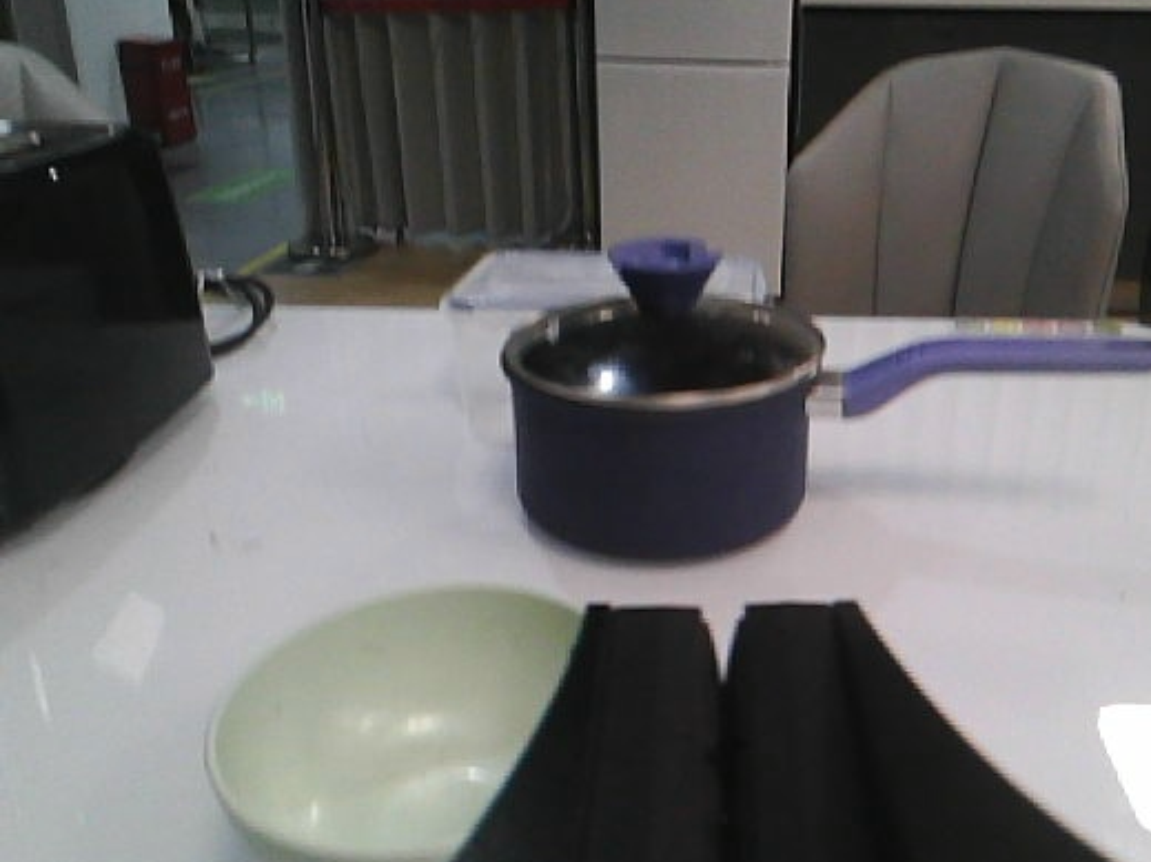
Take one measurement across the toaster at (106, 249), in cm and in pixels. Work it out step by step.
Real size ≈ 21.0 cm
Opposite edges: (106, 125), (106, 477)
Size in the image = 477 - 125 = 352 px
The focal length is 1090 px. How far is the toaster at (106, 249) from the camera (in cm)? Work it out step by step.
Depth = focal length * real size / size in the image = 1090 * 21.0 / 352 = 65.0 cm
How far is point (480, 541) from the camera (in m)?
0.60
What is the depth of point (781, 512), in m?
0.60
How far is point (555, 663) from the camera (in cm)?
42.1
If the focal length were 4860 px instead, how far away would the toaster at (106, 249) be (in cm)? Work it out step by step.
Depth = focal length * real size / size in the image = 4860 * 21.0 / 352 = 289.9 cm
